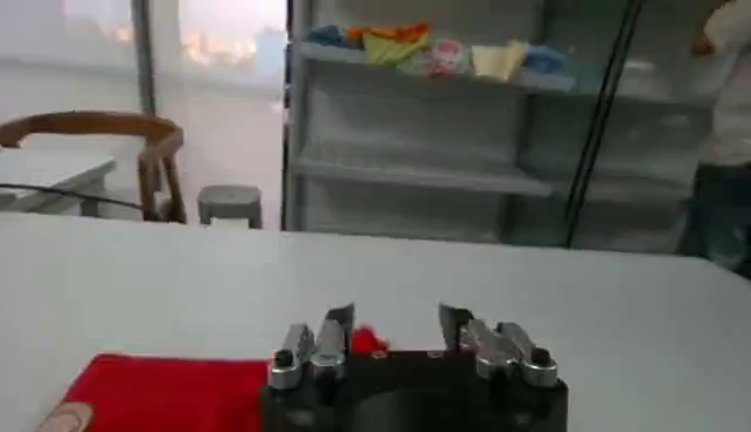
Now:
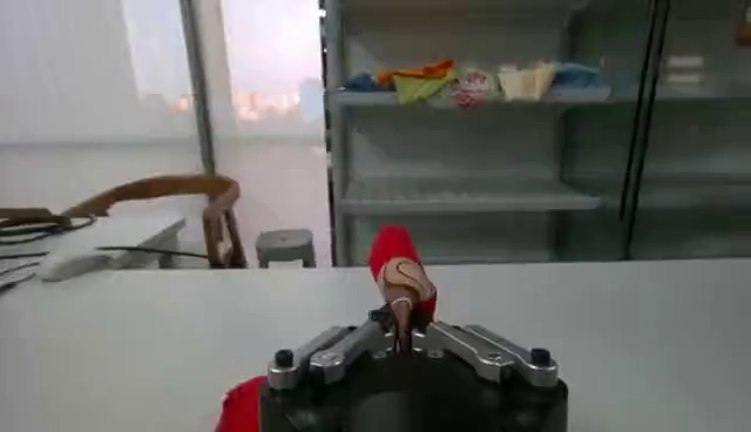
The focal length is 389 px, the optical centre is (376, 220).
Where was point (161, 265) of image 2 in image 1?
[82, 212]
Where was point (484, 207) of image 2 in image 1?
[441, 183]
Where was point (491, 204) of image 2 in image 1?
[448, 181]
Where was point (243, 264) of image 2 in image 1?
[182, 219]
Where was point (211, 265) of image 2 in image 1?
[144, 217]
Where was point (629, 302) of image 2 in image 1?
[582, 291]
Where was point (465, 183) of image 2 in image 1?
[424, 157]
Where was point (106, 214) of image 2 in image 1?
[17, 145]
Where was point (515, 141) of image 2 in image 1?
[478, 120]
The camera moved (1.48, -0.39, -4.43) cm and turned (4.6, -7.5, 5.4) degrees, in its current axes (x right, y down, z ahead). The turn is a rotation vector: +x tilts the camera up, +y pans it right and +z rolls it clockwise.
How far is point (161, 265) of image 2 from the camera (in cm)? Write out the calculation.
In image 1: (82, 212)
Lens distortion: small
Corrected for the turn = (82, 212) rotated by (-4.6, 7.5, -5.4) degrees = (156, 266)
Parallax in x = 156 - 161 = -5 px, too small to triangulate
Estimated depth ≈ 94.6 cm
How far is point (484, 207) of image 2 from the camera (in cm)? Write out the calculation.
In image 1: (441, 183)
Lens distortion: small
Corrected for the turn = (441, 183) rotated by (-4.6, 7.5, -5.4) degrees = (492, 205)
Parallax in x = 492 - 484 = 8 px, too small to triangulate
Estimated depth ≈ 134.2 cm
